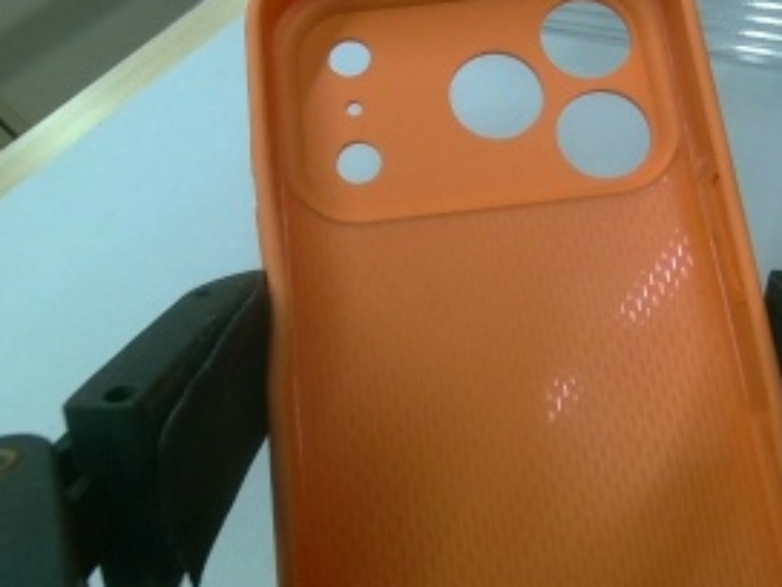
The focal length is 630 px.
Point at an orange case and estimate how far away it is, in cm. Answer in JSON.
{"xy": [533, 450], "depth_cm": 8.7}
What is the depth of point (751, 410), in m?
0.09
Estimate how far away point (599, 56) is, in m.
0.28
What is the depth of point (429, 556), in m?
0.08
